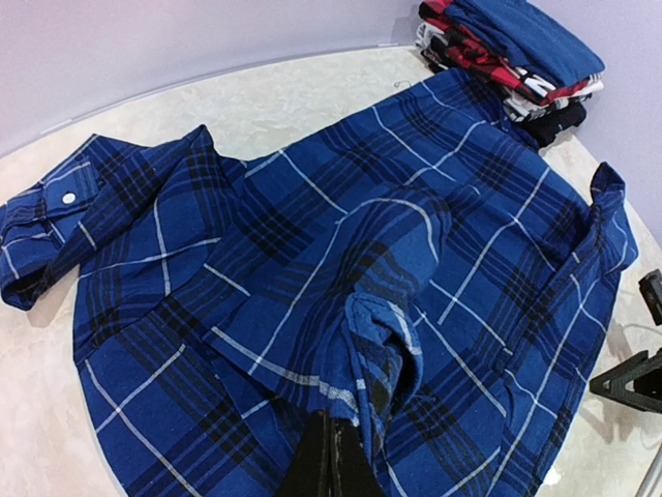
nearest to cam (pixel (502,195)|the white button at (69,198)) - the white button at (69,198)
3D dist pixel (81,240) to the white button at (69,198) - 0.062m
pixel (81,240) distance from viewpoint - 0.237m
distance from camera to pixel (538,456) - 0.226m
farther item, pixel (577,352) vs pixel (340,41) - pixel (340,41)
